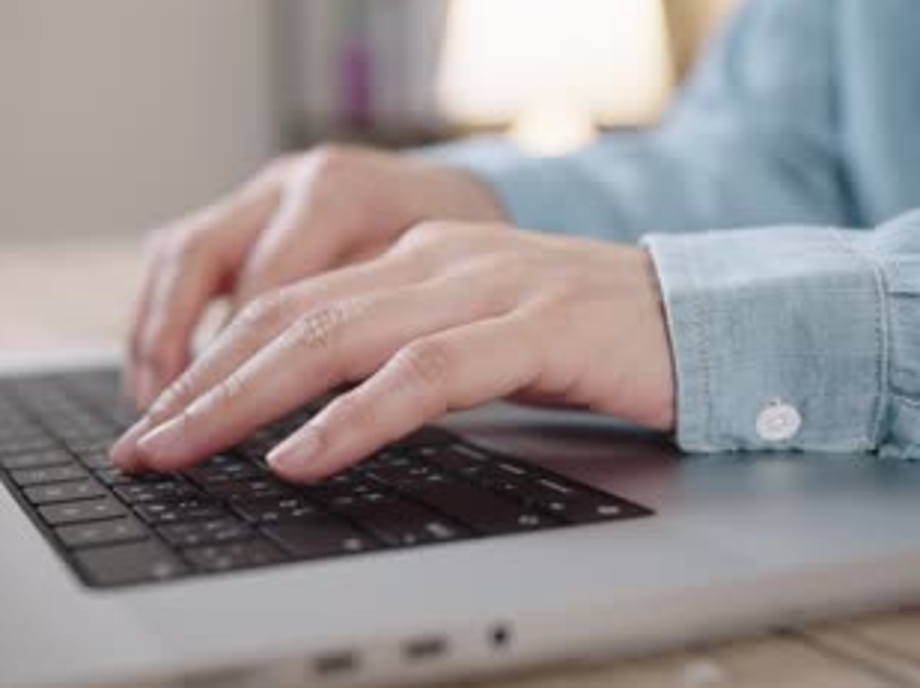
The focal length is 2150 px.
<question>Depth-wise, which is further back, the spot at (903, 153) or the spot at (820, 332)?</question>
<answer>the spot at (903, 153)</answer>
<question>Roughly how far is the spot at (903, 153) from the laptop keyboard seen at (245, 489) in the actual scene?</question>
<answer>about 37.8cm</answer>
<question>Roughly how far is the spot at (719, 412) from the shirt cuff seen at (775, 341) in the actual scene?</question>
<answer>about 2.3cm</answer>
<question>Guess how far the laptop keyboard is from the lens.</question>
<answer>about 48.7cm</answer>
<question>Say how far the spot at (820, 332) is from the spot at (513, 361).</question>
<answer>about 7.7cm</answer>
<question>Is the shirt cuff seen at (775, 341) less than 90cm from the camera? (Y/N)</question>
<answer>Y</answer>
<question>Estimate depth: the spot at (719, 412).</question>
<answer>about 52.2cm</answer>
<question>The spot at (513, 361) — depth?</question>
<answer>about 51.6cm</answer>
